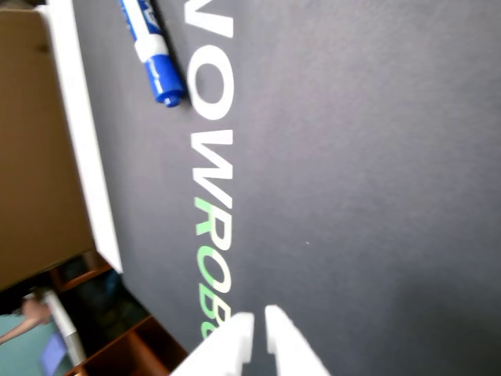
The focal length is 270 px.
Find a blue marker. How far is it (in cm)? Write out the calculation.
Location: (156, 56)
Opposite edges: (139, 56), (166, 45)
Size in pixels = √((166 - 139)² + (56 - 45)²) = 29 px
Actual size ≈ 1.7 cm
Depth = focal length × actual size / size in pixels = 270 × 1.7 / 29 = 15.8 cm
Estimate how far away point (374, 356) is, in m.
0.134
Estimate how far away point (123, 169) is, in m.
0.268
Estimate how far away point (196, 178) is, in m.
0.188
